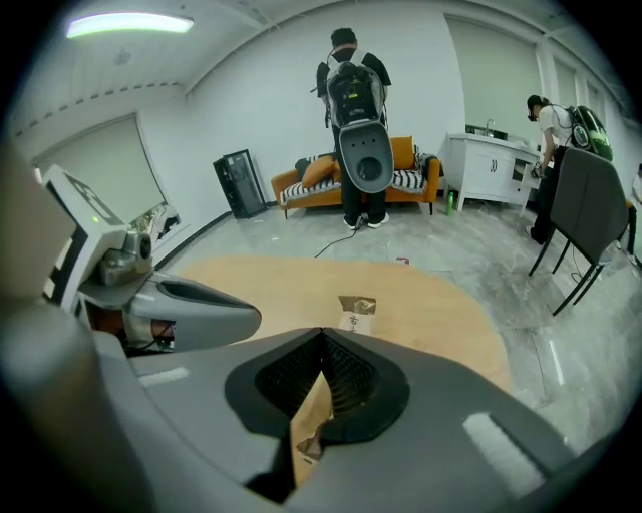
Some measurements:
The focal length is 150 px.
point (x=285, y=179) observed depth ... 1.68m
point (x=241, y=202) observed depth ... 2.17m
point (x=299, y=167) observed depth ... 1.88m
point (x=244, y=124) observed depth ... 1.68m
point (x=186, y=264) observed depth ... 1.58m
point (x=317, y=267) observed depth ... 0.36m
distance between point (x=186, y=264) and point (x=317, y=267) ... 2.17m
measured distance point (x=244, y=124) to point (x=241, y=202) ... 1.22m
